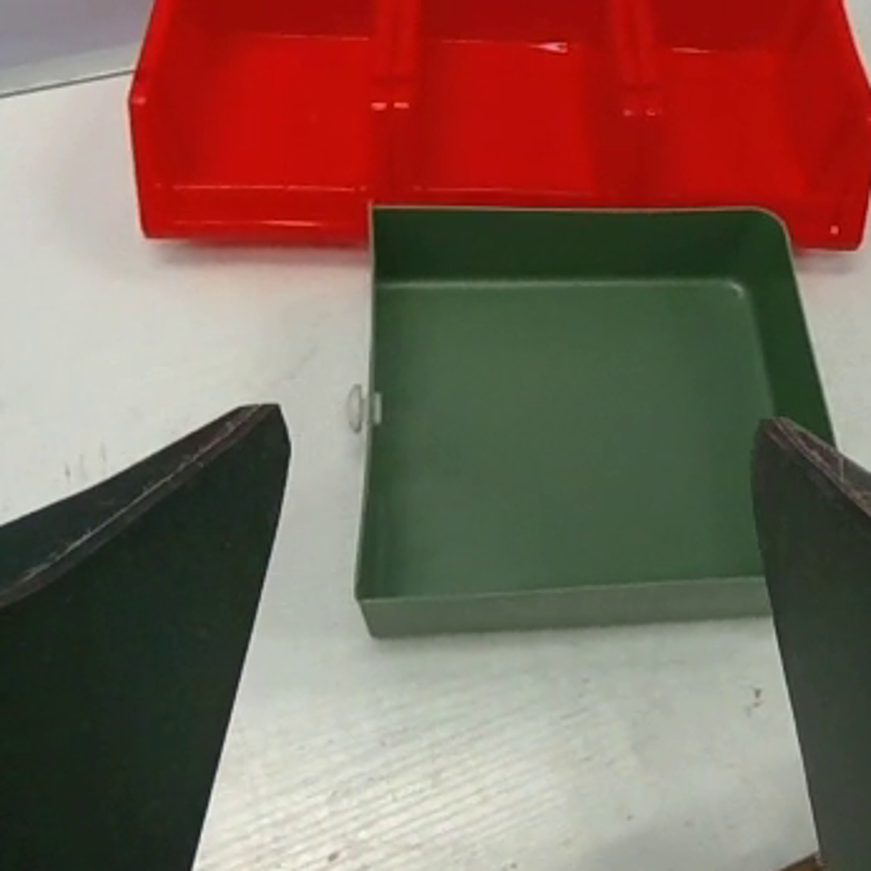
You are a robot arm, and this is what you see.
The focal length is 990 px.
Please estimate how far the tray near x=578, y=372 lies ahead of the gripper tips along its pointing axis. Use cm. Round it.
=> about 21 cm
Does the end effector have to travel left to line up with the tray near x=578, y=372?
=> nope
